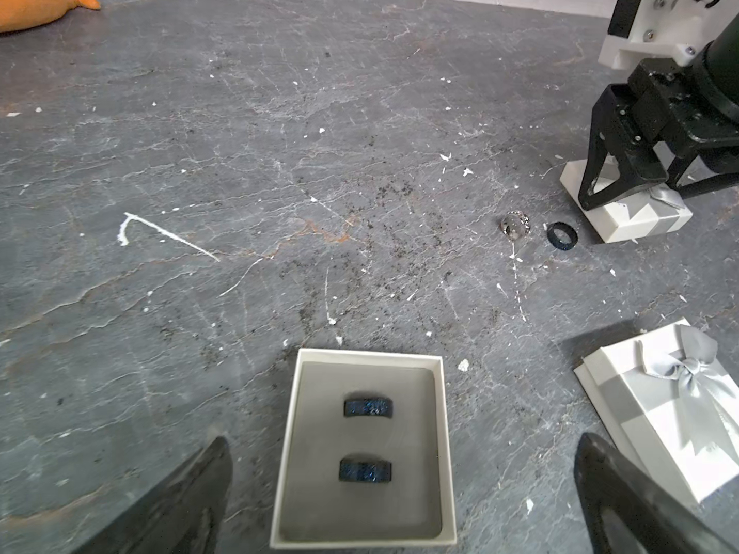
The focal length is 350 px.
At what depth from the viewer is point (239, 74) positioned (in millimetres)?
337

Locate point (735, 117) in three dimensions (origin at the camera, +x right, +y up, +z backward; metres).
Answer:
(0.209, 0.085, -0.174)

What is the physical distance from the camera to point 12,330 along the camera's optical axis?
196mm

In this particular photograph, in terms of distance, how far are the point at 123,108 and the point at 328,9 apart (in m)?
0.281

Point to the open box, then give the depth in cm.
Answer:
(291, 451), 17.7 cm

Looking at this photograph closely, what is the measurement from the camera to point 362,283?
9.18 inches

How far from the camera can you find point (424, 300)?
0.758ft

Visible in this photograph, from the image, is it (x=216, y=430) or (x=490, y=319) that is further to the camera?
(x=490, y=319)

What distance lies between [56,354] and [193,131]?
0.175 meters

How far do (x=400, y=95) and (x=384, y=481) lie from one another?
32.9 cm

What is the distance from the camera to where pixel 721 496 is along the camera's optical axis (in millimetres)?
184

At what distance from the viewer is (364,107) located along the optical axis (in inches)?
13.23

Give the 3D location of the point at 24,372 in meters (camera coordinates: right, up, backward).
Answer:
(-0.165, -0.043, -0.187)

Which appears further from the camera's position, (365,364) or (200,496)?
(365,364)

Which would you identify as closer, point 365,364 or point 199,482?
point 199,482

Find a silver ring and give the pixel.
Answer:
[515,224]

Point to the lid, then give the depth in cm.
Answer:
[628, 224], 24.2 cm

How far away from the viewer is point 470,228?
269 mm

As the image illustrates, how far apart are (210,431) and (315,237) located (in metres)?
0.124

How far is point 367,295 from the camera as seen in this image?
228mm
